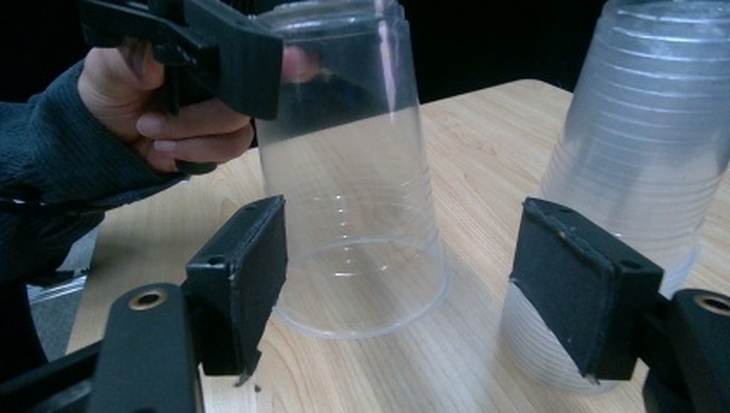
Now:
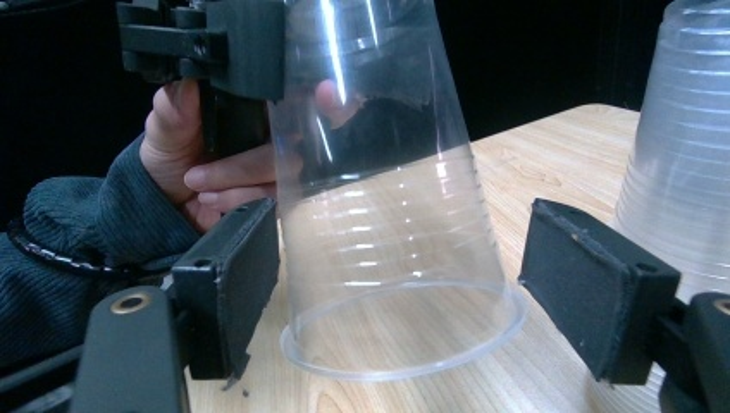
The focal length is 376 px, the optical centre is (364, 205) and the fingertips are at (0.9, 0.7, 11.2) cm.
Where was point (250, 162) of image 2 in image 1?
[208, 116]
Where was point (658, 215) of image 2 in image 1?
[573, 190]
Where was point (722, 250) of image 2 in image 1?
[618, 222]
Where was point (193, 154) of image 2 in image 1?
[142, 99]
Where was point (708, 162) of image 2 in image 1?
[619, 148]
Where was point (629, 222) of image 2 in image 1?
[550, 194]
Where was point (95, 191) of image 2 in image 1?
[10, 120]
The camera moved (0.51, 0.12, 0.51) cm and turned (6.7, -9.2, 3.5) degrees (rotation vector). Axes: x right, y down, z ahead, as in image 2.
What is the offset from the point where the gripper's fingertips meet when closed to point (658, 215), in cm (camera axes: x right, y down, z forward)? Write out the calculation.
In image 1: (573, 190)
Lens distortion: small
With the camera's turn undone = (573, 190) rotated by (-6.7, 9.2, -3.5) degrees = (661, 219)
Parallax in y = 219 - 215 = 4 px, too small to triangulate
Estimated depth ~ 13.0 cm
Right of the camera = (x - centre x) * depth / focal length = (658 - 364) * 13.0 / 376 = 10.2 cm
Down from the camera = (y - centre y) * depth / focal length = (215 - 205) * 13.0 / 376 = 0.3 cm
From the fingertips = (right, down, depth) - fingertips = (10.2, 0.3, 13.0) - (0.9, 0.7, 11.2) = (9.3, -0.4, 1.8) cm
If I closed now, would that point be between the fingertips? no
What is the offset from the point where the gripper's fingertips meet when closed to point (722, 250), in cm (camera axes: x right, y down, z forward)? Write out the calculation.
In image 1: (618, 222)
Lens distortion: small
With the camera's turn undone = (618, 222) rotated by (-6.7, 9.2, -3.5) degrees = (723, 252)
Parallax in y = 252 - 250 = 2 px, too small to triangulate
Estimated depth ~ 11.9 cm
Right of the camera = (x - centre x) * depth / focal length = (722 - 364) * 11.9 / 376 = 11.3 cm
Down from the camera = (y - centre y) * depth / focal length = (250 - 205) * 11.9 / 376 = 1.4 cm
From the fingertips = (right, down, depth) - fingertips = (11.3, 1.4, 11.9) - (0.9, 0.7, 11.2) = (10.4, 0.7, 0.7) cm
If I closed now, would that point be between the fingertips? no
